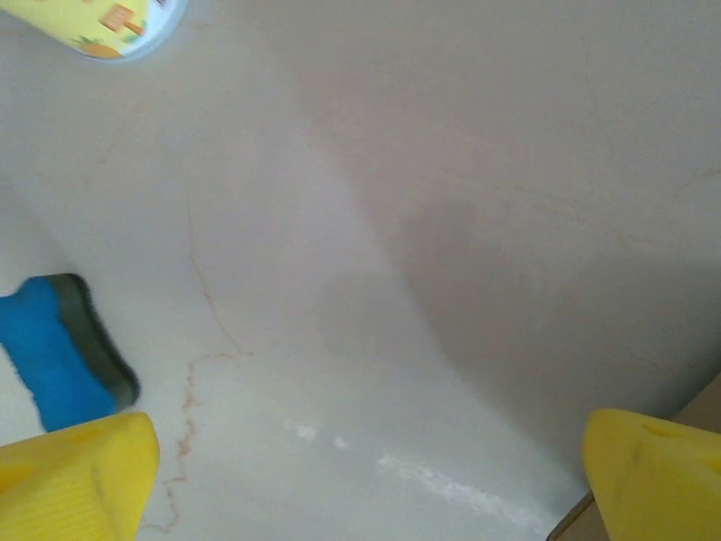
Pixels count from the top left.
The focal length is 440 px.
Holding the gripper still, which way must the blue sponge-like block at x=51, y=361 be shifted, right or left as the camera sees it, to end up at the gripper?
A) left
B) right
B) right
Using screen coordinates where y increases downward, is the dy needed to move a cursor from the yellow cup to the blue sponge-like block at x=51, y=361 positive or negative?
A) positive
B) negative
A) positive
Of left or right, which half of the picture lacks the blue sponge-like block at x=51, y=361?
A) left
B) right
B) right
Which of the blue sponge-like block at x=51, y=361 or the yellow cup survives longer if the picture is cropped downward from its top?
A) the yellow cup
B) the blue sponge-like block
B) the blue sponge-like block
